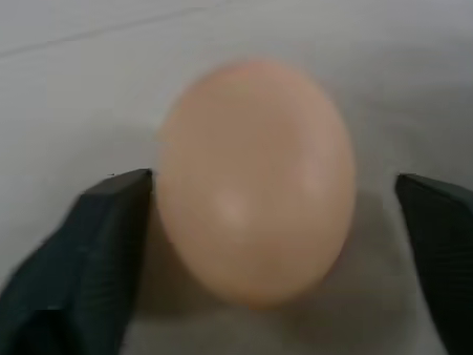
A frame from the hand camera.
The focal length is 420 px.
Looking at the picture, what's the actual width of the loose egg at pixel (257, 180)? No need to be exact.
Close to 4 cm.
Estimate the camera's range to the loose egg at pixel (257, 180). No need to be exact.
Somewhere near 7 cm.
